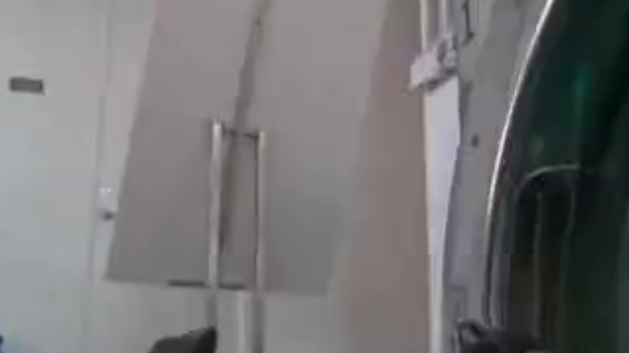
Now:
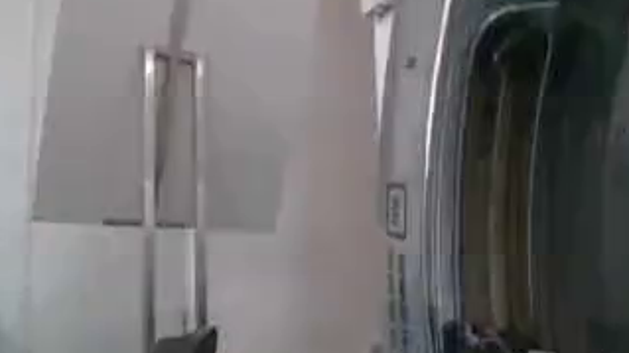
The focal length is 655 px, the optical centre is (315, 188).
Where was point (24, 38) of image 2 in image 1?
[94, 103]
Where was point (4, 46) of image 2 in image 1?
[76, 110]
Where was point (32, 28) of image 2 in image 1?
[102, 93]
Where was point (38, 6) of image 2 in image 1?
[108, 73]
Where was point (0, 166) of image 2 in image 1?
[67, 223]
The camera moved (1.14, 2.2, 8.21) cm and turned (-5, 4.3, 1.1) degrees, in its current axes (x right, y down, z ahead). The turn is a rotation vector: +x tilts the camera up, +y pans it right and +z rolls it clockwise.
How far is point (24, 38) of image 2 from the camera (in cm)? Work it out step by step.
Same point in image 1: (94, 103)
Lens distortion: small
With the camera's turn undone = (94, 103) rotated by (5, -4.3, -1.1) degrees = (32, 46)
Disparity in x = 32 - 24 = 8 px, too small to triangulate
Depth ≈ 361.0 cm
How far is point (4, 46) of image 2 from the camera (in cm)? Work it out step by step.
Same point in image 1: (76, 110)
Lens distortion: small
With the camera's turn undone = (76, 110) rotated by (5, -4.3, -1.1) degrees = (13, 53)
Disparity in x = 13 - 4 = 9 px, too small to triangulate
Depth ≈ 356.5 cm
